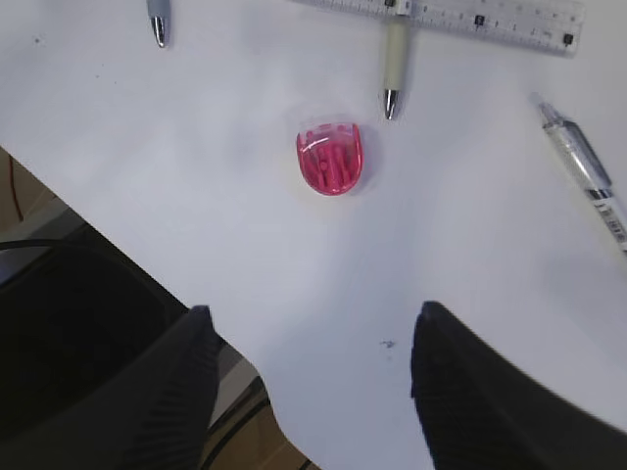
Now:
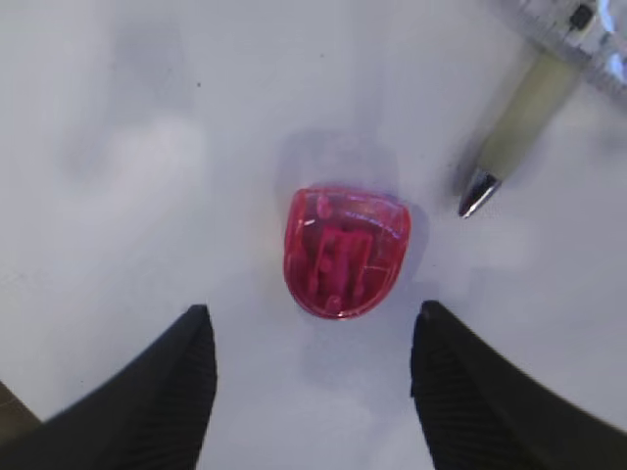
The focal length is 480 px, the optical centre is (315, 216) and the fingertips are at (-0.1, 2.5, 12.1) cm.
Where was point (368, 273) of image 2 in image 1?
[347, 163]
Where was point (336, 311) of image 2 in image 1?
[337, 190]
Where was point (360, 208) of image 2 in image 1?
[329, 131]
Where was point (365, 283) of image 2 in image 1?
[348, 169]
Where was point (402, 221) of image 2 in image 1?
[355, 130]
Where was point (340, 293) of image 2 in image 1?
[336, 179]
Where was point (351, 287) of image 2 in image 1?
[341, 174]
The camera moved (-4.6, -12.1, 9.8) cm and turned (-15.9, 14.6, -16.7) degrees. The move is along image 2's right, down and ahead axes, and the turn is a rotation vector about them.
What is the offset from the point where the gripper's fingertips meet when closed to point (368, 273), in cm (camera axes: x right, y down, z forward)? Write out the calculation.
Match in image 1: (347, 163)
Lens distortion: small
Without the rotation = (347, 163) rotated by (15.9, -14.6, 16.7) degrees = (258, 14)
Disparity in y = 14 − 273 = -259 px
Pixels from centre = 14 − 216 = -202 px
Depth = (focal length × move down − pixels from centre × move ahead) / disparity = (480 × (-12.1) − (-202) × 9.8) / (-259) = (-5808 − (-1979.6)) / (-259) = -3828.4 / (-259) = 14.8 cm
Right of the camera = (x − centre x) × depth / focal length = (368 − 315) × 14.8 / 480 = 1.6 cm
Down from the camera = (y − centre y) × depth / focal length = (273 − 216) × 14.8 / 480 = 1.8 cm
From the fingertips = (right, down, depth) − fingertips = (1.6, 1.8, 14.8) − (-0.1, 2.5, 12.1) = (1.7, -0.7, 2.7) cm
If I closed now, would that point be between the fingertips? no
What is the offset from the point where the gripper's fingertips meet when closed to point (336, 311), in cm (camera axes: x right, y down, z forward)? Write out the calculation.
Match in image 1: (337, 190)
Lens distortion: small
Without the rotation = (337, 190) rotated by (15.9, -14.6, 16.7) degrees = (240, 40)
Disparity in y = 40 − 311 = -271 px
Pixels from centre = 40 − 216 = -176 px
Depth = (focal length × move down − pixels from centre × move ahead) / disparity = (480 × (-12.1) − (-176) × 9.8) / (-271) = (-5808 − (-1724.8)) / (-271) = -4083.2 / (-271) = 15.1 cm
Right of the camera = (x − centre x) × depth / focal length = (336 − 315) × 15.1 / 480 = 0.7 cm
Down from the camera = (y − centre y) × depth / focal length = (311 − 216) × 15.1 / 480 = 3.0 cm
From the fingertips = (right, down, depth) − fingertips = (0.7, 3.0, 15.1) − (-0.1, 2.5, 12.1) = (0.8, 0.5, 3.0) cm
If I closed now, would that point be between the fingertips? no
